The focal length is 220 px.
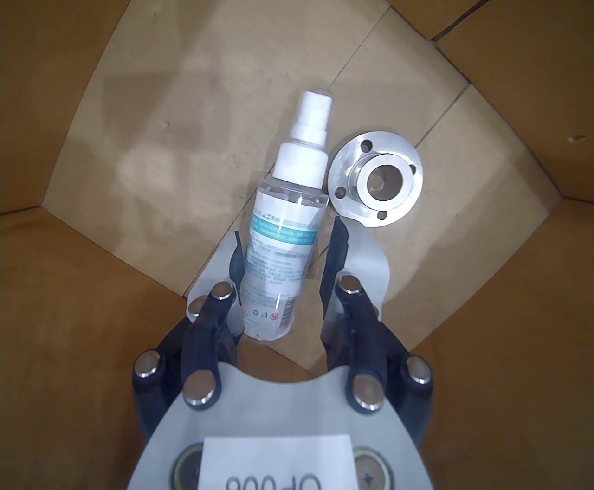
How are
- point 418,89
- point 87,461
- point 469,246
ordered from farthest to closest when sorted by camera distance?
point 469,246 > point 418,89 > point 87,461

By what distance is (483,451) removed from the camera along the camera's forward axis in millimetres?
98

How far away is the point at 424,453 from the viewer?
0.121m

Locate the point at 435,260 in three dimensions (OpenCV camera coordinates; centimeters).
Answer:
(10.1, 1.7, 15.1)

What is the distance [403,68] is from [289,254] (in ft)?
0.400

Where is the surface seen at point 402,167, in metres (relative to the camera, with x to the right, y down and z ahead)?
(0.059, -0.036, 0.114)

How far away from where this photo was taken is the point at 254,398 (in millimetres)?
56

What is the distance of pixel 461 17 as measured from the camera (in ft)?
0.292

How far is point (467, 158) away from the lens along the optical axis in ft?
0.433

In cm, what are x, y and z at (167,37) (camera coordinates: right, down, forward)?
(-6.6, -10.8, 11.4)

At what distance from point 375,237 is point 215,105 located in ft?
0.414

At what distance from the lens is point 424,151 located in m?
0.131

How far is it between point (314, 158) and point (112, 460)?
0.147 meters

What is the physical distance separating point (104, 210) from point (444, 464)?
0.254 metres

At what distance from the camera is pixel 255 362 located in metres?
0.154

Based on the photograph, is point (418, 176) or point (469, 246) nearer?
point (418, 176)

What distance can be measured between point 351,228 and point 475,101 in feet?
0.369

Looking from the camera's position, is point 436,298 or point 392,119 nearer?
point 392,119

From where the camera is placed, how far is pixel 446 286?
15.6 centimetres

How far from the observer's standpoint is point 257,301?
11.5 cm

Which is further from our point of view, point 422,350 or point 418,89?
point 422,350

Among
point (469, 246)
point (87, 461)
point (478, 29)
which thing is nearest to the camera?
point (87, 461)

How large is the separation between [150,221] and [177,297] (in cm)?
5.6
